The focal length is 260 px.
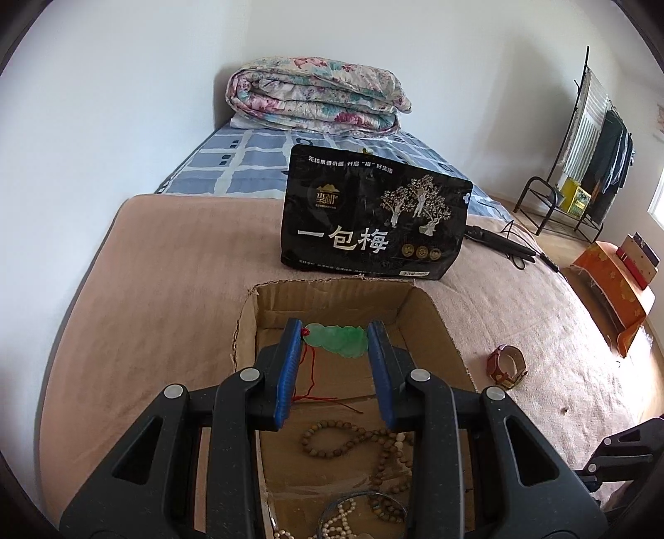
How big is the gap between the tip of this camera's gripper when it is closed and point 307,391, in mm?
110

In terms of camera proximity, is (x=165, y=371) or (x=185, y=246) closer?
(x=165, y=371)

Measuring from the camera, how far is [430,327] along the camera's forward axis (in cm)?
22.5

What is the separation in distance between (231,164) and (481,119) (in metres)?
1.71

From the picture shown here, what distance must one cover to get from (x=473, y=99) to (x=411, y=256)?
1678mm

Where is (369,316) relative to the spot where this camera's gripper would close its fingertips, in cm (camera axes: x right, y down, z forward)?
(3.8, 2.2, 13.4)

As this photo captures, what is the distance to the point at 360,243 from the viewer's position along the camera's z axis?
30.9cm

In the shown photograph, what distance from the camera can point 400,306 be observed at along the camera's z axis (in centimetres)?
26.5

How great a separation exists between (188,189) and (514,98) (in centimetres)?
211.2

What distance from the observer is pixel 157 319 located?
222mm

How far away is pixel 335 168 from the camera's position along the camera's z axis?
0.888ft

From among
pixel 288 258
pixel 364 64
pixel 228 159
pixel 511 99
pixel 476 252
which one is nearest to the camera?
pixel 288 258

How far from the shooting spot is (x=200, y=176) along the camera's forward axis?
0.51 meters

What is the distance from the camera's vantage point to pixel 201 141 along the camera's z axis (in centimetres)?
71.7

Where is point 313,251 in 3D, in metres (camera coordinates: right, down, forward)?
(-0.024, -0.012, 0.304)

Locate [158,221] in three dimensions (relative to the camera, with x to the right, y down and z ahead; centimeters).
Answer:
(-27.2, -6.4, 33.0)

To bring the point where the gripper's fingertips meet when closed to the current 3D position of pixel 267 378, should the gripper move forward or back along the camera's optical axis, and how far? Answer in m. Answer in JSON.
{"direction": "back", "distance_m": 0.052}

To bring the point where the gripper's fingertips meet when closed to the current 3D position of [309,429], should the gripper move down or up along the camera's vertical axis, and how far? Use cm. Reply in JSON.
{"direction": "down", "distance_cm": 10.3}

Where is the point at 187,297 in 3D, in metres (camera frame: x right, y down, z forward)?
(-0.164, 0.040, 0.255)

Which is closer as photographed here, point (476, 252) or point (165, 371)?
point (165, 371)

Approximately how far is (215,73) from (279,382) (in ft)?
3.30

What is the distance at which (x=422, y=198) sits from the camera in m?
0.29

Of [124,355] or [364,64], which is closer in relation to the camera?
[124,355]

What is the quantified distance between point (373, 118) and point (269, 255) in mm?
881

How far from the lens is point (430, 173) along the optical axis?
0.28 metres

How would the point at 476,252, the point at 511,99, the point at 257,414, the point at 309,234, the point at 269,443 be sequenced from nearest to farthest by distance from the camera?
the point at 257,414 → the point at 269,443 → the point at 309,234 → the point at 476,252 → the point at 511,99

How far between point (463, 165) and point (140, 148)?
1920 mm
